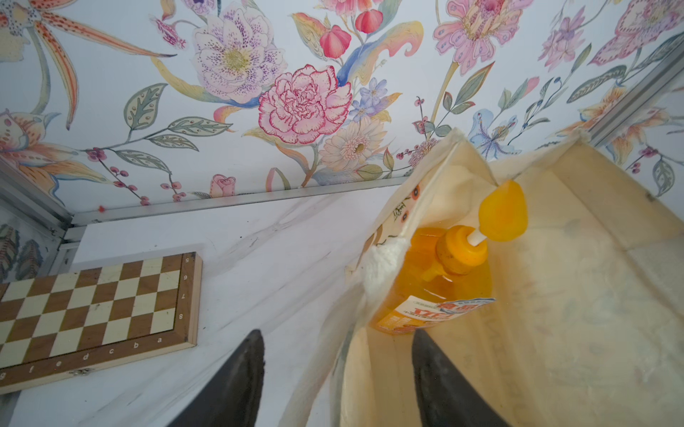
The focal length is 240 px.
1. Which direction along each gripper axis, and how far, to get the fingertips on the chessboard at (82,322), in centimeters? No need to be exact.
left by 32 cm / down by 17 cm / forward by 14 cm
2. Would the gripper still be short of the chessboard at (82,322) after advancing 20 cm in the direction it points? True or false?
false
